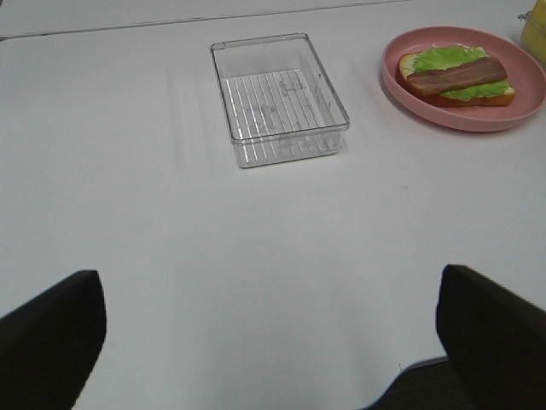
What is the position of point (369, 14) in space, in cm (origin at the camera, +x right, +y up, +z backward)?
(16.3, 28.6, -70.4)

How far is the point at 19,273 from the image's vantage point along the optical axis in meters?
0.394

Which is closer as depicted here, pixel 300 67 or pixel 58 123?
pixel 58 123

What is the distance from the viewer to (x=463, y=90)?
1.741 feet

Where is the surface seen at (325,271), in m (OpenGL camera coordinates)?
(0.051, -0.080, -0.398)

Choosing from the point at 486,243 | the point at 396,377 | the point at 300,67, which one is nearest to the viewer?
the point at 396,377

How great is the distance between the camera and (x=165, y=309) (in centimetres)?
37.2

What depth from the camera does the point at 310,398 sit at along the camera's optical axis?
327 millimetres

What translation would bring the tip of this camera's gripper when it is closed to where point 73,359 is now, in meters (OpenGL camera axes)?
(-0.048, -0.010, 0.018)

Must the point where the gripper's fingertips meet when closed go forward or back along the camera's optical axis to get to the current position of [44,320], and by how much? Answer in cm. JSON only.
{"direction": "back", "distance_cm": 3.0}

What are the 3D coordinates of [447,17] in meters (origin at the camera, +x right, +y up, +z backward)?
(0.289, 0.276, -0.697)

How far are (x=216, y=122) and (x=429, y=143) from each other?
0.262m

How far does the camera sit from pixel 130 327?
1.188 ft

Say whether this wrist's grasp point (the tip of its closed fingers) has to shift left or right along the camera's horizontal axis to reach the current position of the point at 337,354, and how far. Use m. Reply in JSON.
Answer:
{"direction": "right", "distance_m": 0.054}

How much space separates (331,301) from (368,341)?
45mm

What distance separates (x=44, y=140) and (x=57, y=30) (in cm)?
25.3

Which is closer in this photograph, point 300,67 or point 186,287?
point 186,287

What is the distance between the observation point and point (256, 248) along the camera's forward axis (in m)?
0.414

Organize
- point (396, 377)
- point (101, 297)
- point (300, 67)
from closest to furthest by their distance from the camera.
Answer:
point (101, 297), point (396, 377), point (300, 67)

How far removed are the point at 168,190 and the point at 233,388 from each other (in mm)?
217

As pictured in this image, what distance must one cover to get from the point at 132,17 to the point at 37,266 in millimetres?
454

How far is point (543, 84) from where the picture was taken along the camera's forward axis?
1.777 feet

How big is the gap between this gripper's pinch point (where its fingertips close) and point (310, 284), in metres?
0.276

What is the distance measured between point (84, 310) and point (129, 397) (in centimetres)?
26.3

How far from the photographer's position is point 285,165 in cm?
48.5

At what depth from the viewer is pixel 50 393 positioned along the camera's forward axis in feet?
0.306

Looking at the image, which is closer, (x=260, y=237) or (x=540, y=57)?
(x=260, y=237)
